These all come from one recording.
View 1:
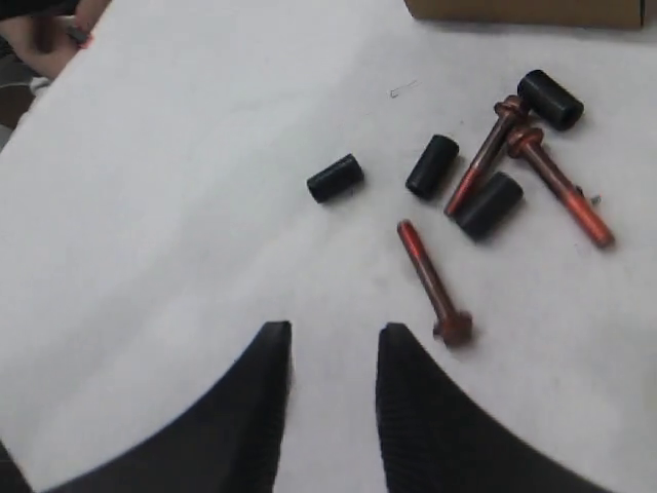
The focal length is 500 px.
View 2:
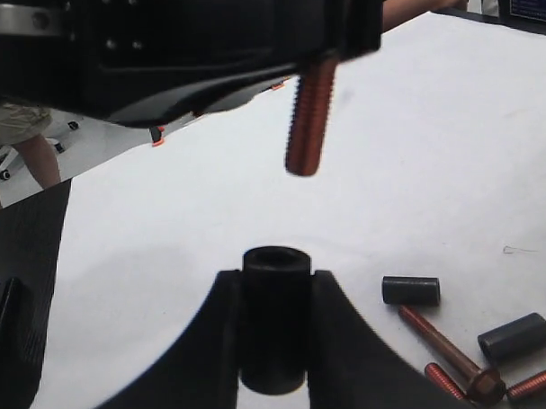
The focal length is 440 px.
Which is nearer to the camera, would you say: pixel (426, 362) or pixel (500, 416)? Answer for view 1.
pixel (426, 362)

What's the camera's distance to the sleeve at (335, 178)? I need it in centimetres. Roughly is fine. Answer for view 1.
32

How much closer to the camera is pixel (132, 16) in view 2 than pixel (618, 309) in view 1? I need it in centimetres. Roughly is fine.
13

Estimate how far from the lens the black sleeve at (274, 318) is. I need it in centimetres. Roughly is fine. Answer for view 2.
11

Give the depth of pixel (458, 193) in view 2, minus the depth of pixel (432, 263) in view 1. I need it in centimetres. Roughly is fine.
8

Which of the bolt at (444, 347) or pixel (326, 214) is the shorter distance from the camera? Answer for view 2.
bolt at (444, 347)

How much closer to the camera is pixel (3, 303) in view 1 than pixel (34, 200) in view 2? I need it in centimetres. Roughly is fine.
16

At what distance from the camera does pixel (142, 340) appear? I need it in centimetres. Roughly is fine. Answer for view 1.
36

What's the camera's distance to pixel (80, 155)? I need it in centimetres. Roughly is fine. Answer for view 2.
285

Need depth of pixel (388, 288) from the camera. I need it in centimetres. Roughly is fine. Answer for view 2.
29

